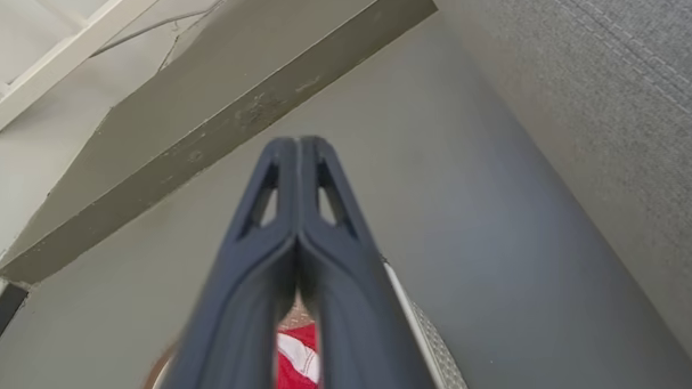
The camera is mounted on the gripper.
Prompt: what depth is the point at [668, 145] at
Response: 0.225 m.

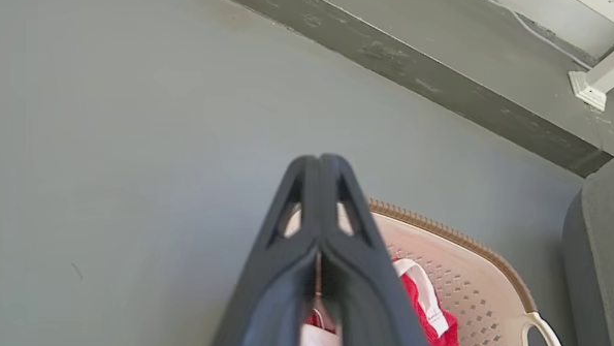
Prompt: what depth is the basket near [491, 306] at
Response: 0.523 m.

